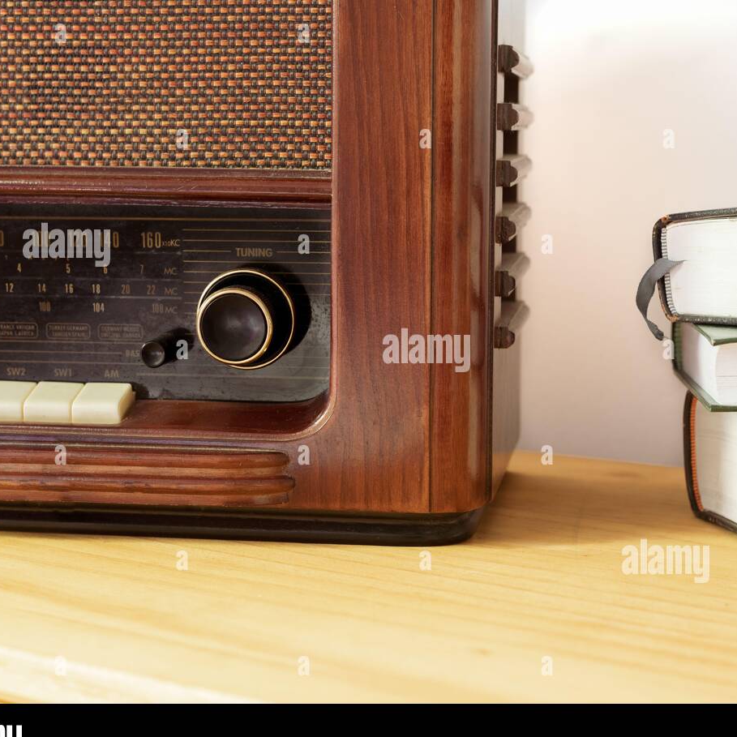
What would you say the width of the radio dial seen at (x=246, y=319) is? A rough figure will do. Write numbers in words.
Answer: four centimetres
